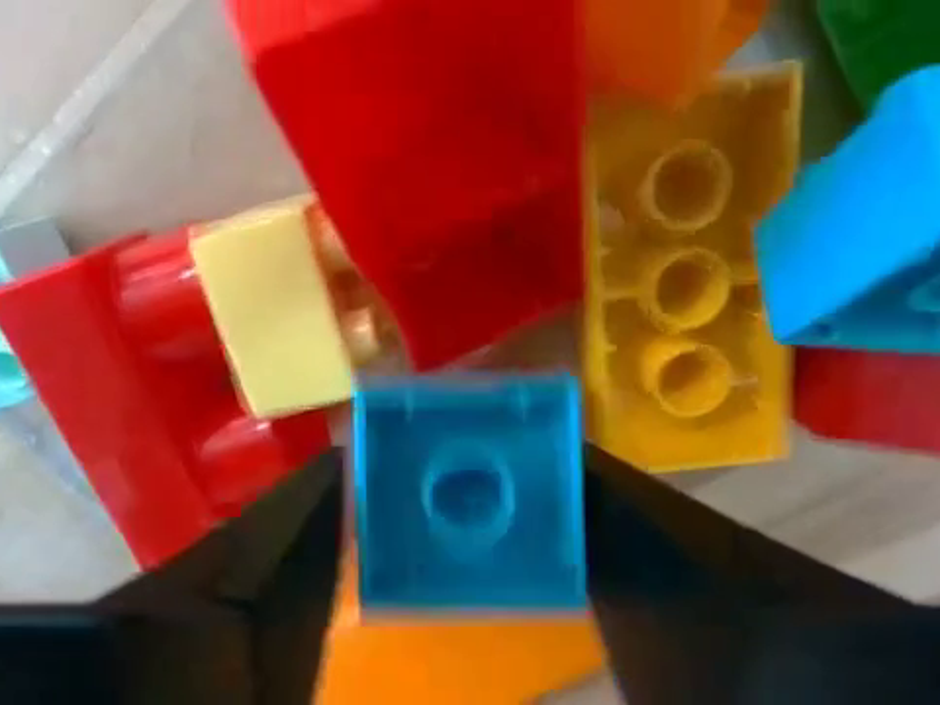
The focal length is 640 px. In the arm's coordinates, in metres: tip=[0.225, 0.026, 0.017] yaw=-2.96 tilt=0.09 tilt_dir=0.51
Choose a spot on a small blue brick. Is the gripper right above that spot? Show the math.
Small blue brick: at (467, 492)
Where the gripper would land: (461, 469)
Offset right in the picture ~ 0.001 m
Offset up in the picture ~ 0.009 m, after correcting for the viewing angle (in raw pixels, the point is below the landing spot)
Picture right, in the arm's axes = (cos(yaw), sin(yaw)) = (cos(-2.96), sin(-2.96)) = (-0.984, -0.181)
Picture up, in the arm's axes = (-sin(yaw), cos(yaw)) = (0.181, -0.984)
Move = offset right * picture right + offset up * picture up = 0.001 * (-0.984, -0.181) + 0.009 * (0.181, -0.984) = (0.001, -0.009) m
New position = tip + move = (0.225, 0.026) + (0.001, -0.009) = (0.226, 0.017) m
Distance to move = sqrt(0.001**2 + (-0.009)**2) = 0.009 m
Lined up (within 0.02 m)? 0.009 < 0.02, so yes
